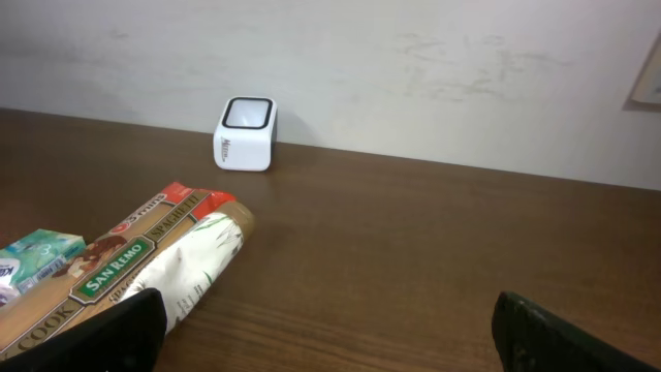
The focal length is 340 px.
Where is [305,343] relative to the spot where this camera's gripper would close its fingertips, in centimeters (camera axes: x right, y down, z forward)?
(-1.8, 9.7, 18.2)

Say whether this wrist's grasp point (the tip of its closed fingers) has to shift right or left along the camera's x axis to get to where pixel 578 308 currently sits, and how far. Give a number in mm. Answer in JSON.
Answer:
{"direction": "right", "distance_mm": 248}

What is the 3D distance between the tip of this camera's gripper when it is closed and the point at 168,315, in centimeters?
22.7

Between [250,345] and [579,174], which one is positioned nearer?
[250,345]

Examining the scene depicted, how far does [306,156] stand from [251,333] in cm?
37.0

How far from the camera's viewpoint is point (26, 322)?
0.24 m

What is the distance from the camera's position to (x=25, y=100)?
736mm

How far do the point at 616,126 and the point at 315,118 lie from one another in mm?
494

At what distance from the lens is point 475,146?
0.59m

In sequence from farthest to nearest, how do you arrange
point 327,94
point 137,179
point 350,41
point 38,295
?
point 327,94 > point 350,41 > point 137,179 > point 38,295

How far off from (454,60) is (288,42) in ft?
0.91

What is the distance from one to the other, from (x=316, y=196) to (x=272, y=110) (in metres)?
0.18

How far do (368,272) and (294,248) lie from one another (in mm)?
87

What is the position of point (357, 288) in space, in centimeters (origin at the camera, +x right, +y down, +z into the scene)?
(3.0, 10.4, 33.4)

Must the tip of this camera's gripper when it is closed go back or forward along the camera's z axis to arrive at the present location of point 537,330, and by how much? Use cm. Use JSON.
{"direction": "back", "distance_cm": 2.0}

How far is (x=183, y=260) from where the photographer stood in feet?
0.95

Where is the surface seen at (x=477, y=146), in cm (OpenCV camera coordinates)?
(26.5, -6.8, 58.9)

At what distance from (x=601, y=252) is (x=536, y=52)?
0.30 meters

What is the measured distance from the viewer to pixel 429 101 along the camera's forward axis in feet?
1.87

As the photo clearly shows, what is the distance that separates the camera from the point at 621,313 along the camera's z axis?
32.4cm

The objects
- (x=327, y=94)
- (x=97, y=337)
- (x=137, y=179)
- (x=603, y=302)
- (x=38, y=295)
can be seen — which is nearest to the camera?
(x=97, y=337)

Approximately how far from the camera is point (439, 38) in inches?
20.59

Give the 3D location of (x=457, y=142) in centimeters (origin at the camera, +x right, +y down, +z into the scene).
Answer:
(23.0, -7.6, 59.3)

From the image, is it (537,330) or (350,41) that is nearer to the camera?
(537,330)

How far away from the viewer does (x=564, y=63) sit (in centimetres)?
50.5

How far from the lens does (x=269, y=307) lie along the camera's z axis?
30.7 cm

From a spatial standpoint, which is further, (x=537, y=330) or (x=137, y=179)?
(x=137, y=179)
